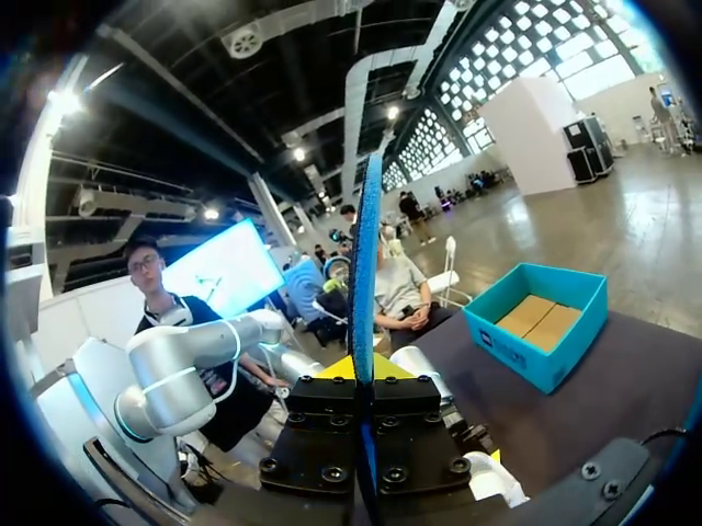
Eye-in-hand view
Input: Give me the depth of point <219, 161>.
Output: 4.65 m
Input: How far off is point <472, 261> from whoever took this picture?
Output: 3.58 m
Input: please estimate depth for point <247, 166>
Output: 5.63 m
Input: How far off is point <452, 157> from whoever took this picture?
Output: 6.93 m
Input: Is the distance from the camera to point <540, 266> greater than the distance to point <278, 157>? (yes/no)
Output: no
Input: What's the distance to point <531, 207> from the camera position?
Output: 4.05 m
